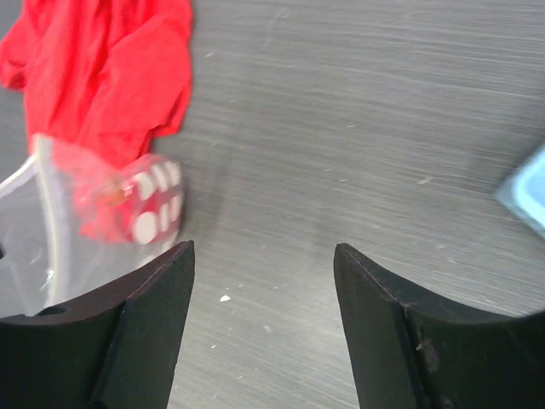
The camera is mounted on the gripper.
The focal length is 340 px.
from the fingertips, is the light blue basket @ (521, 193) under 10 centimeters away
No.
